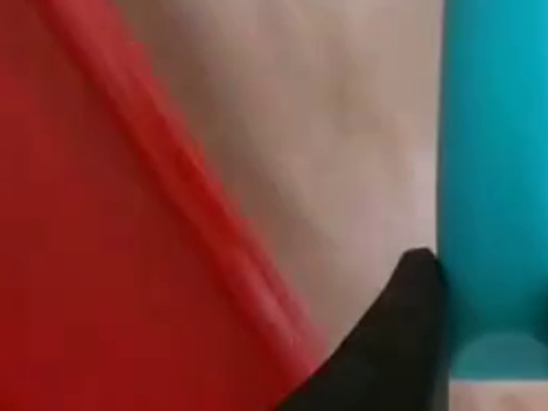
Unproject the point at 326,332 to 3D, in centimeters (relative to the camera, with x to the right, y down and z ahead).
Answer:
(1.2, 2.8, 15.9)

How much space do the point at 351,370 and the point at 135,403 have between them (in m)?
0.12

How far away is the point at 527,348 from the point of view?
90mm

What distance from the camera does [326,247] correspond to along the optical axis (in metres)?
0.15

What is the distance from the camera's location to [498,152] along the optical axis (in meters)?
0.09

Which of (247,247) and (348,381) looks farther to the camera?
(247,247)

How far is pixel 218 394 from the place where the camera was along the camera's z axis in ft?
0.56

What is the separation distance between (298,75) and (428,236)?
1.63 inches

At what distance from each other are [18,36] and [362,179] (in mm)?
71

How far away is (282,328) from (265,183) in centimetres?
3.4

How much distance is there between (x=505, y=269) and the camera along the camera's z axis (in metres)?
0.09

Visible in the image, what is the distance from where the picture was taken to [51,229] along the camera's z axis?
16.2 cm

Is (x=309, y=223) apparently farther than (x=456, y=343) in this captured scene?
Yes

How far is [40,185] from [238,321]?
0.05 metres

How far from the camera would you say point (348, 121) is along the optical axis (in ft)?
0.46

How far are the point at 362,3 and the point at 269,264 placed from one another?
0.06 meters

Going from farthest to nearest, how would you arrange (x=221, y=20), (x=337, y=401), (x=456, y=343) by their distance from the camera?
(x=221, y=20)
(x=456, y=343)
(x=337, y=401)

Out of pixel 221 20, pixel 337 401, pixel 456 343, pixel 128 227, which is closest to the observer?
pixel 337 401

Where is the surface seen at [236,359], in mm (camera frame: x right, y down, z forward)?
(-7, 34, 166)

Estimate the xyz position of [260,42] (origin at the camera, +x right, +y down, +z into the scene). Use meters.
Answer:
(-0.002, -0.031, 0.138)

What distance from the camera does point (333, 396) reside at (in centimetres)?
6.4

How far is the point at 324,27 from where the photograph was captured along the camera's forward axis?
0.13 metres

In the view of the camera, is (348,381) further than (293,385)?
No
